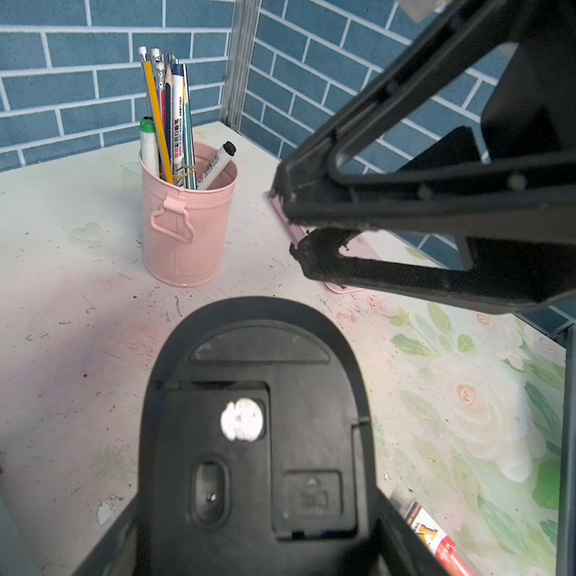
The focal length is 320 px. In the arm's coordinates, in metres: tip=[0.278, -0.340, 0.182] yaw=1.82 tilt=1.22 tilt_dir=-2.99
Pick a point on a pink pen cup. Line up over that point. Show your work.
Pink pen cup: at (186, 217)
Spot straight below the gripper: (195, 565)
Error right in the image ≈ -0.048 m
Error up in the image ≈ 0.227 m
Image right, in the arm's axes = (cos(yaw), sin(yaw)) = (cos(1.82), sin(1.82)) = (-0.247, 0.969)
Image up, in the arm's axes = (-sin(yaw), cos(yaw)) = (-0.969, -0.247)
Move = error right · image right + error up · image up = -0.048 · (-0.247, 0.969) + 0.227 · (-0.969, -0.247) = (-0.208, -0.103) m
Goal = tip + move = (0.278, -0.340) + (-0.208, -0.103) = (0.070, -0.443) m
Distance to move = √((-0.208)² + (-0.103)²) = 0.232 m
Lined up before moving (within 0.02 m)? 0.232 ≥ 0.02, so no
